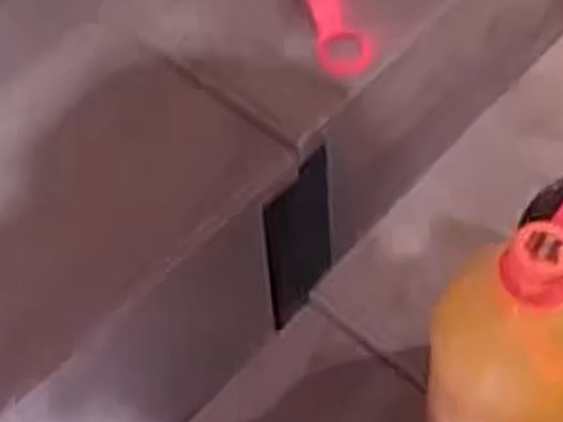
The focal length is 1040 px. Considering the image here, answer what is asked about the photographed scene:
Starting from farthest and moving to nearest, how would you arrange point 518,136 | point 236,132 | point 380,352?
point 518,136 → point 380,352 → point 236,132

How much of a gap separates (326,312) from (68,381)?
26.1 cm

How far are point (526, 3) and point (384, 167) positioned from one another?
0.186m

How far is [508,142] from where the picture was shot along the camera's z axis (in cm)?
93.8

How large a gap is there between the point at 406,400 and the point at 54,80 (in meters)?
0.356

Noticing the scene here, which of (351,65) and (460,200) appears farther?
(460,200)

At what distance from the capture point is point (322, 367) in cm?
81.6

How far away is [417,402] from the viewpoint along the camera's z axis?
0.803 meters

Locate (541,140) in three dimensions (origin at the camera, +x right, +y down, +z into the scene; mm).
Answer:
(243, -65, 955)

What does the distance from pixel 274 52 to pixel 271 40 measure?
0.012 metres

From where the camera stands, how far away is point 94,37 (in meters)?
0.752

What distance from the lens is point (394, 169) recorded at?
2.821 feet

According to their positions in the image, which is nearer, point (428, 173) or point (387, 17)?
point (387, 17)

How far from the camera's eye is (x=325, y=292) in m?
0.834

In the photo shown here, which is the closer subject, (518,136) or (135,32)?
(135,32)

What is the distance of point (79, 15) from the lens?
75.2 centimetres

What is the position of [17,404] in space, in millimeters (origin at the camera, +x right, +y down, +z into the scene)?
(-149, 109, 609)

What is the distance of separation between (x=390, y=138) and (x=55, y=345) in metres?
0.312

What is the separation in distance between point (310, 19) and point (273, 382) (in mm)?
278

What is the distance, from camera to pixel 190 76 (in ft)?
2.384

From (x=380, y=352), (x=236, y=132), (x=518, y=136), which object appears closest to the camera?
(x=236, y=132)

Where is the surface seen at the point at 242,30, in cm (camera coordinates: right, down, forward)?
(-2.8, -13.2, 75.9)

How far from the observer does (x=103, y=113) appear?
0.716 metres
